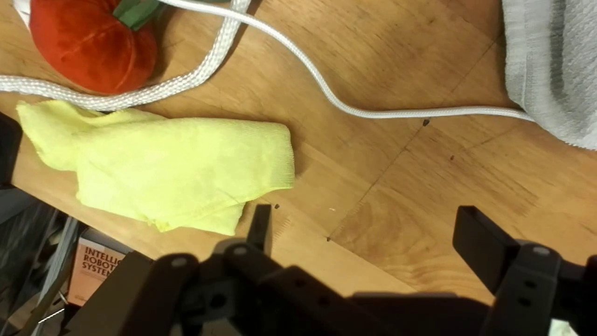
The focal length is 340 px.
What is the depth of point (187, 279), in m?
0.10
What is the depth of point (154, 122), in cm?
28.6
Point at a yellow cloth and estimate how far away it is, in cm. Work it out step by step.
Pixel: (177, 168)
Edges: (39, 158), (293, 185)
Span in pixels = √((293 − 39)² + (185 − 158)²) = 255 px
Physical span ≈ 21.6 cm
Distance = focal length × physical span / span in pixels = 340 × 21.6 / 255 = 28.8 cm
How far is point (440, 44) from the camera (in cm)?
27.0
